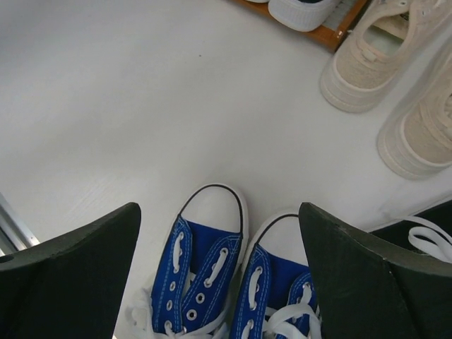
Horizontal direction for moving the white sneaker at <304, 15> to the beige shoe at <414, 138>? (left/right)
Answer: Right.
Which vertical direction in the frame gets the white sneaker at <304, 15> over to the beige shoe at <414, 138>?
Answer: Down.
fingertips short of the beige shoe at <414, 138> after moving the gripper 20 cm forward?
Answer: No.
